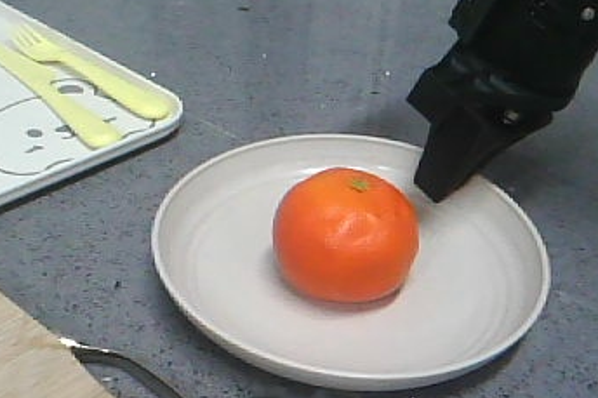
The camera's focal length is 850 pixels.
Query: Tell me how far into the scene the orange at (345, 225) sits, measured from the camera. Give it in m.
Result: 0.409m
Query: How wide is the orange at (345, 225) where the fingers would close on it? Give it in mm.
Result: 72mm
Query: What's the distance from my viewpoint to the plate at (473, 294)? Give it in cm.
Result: 44.3cm
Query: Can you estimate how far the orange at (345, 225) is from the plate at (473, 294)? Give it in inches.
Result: 3.3in
